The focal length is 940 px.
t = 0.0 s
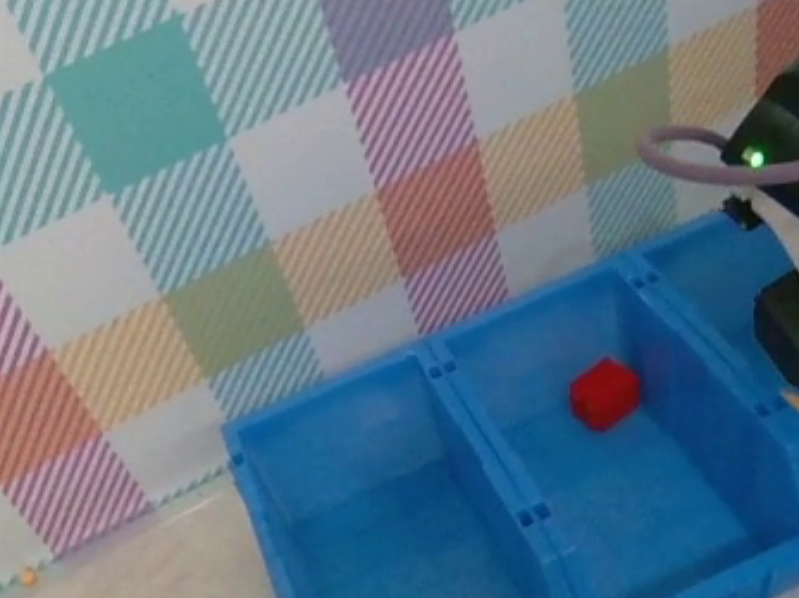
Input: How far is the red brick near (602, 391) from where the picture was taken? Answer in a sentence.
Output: The red brick near (602, 391) is at a depth of 680 millimetres.
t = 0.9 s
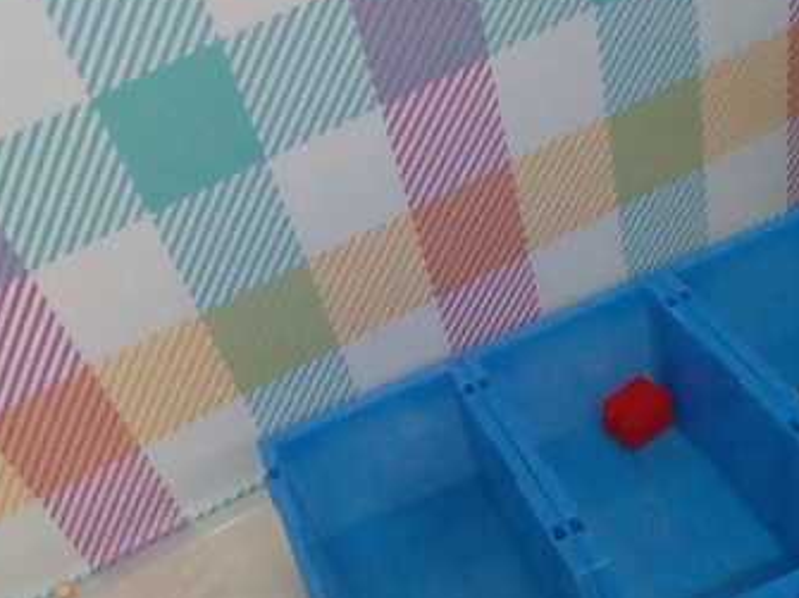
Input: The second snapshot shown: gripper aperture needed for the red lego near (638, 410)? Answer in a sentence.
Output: To grasp the red lego near (638, 410), the gripper must open about 53 millimetres.
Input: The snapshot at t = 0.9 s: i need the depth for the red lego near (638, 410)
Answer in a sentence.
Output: The scene depth at the red lego near (638, 410) is 681 millimetres.
